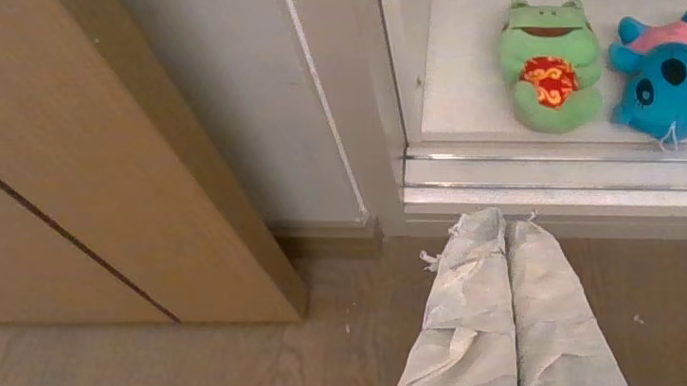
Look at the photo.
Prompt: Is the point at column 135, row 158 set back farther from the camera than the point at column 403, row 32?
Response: No

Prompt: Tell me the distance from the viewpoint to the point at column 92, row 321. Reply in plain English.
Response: The point at column 92, row 321 sits about 31.4 inches away.

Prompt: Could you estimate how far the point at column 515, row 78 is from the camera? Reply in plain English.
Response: About 30.3 inches.

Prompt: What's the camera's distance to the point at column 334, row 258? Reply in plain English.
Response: 32.6 inches from the camera.

